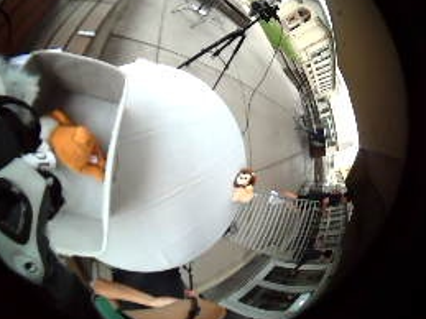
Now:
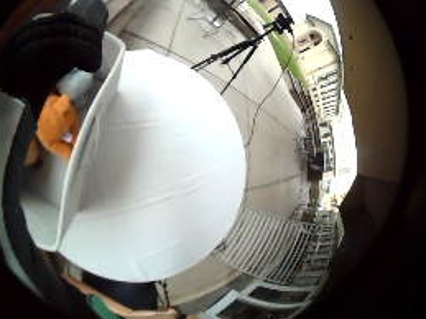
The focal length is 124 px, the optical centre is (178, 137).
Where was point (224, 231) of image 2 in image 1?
[233, 214]
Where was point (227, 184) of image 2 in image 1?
[230, 173]
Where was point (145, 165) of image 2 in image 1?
[158, 167]
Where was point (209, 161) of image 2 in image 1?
[212, 155]
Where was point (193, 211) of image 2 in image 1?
[203, 200]
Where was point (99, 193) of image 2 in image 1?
[123, 197]
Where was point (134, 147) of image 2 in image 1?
[146, 153]
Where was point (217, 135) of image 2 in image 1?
[217, 131]
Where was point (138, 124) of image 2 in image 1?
[147, 132]
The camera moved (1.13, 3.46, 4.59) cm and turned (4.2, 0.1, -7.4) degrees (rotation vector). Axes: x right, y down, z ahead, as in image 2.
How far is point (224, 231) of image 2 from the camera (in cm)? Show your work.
In image 1: (233, 214)
Lens distortion: too large to triangulate
Depth by eye ≈ 39.1 cm
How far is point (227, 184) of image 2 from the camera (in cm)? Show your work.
In image 1: (230, 173)
Lens distortion: too large to triangulate
Depth by eye ≈ 42.6 cm
